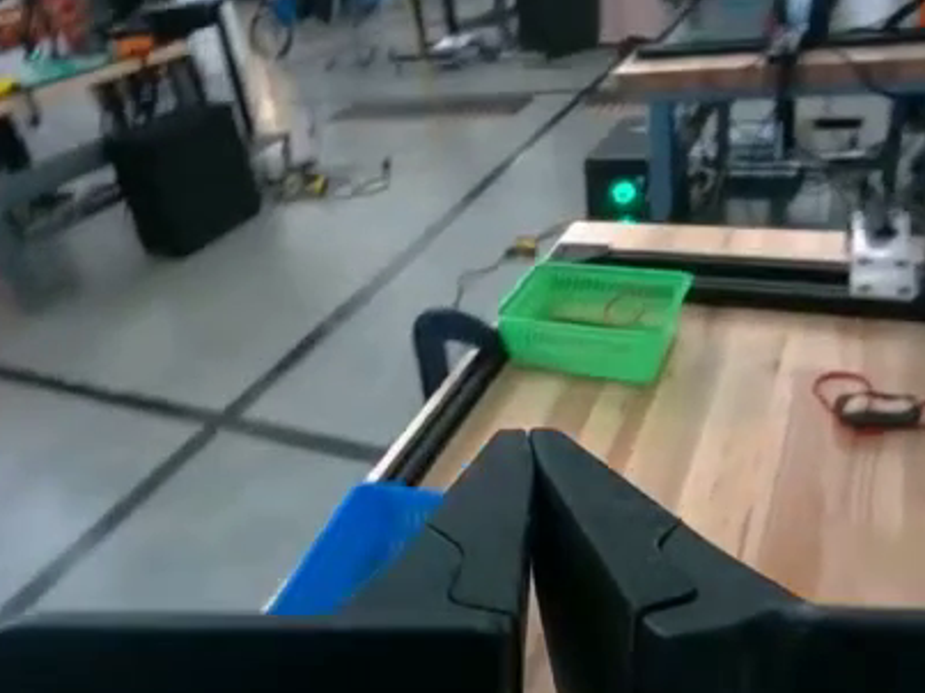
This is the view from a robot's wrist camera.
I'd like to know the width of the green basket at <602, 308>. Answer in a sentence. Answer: In reality, the green basket at <602, 308> is 6.1 inches wide.
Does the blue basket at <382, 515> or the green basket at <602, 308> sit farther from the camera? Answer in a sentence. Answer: For the blue basket at <382, 515> versus the green basket at <602, 308>, the deeper object is the green basket.
